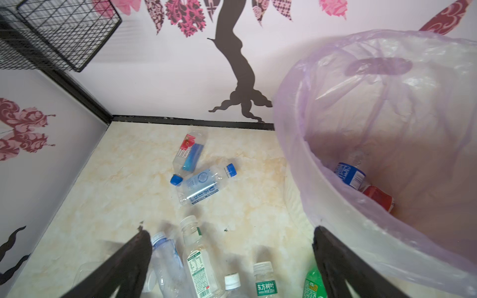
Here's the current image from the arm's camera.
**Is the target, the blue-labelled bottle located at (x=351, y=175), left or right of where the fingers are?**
right

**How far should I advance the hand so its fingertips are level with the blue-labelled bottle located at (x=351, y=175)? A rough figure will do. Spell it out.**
two hundred twenty-seven millimetres

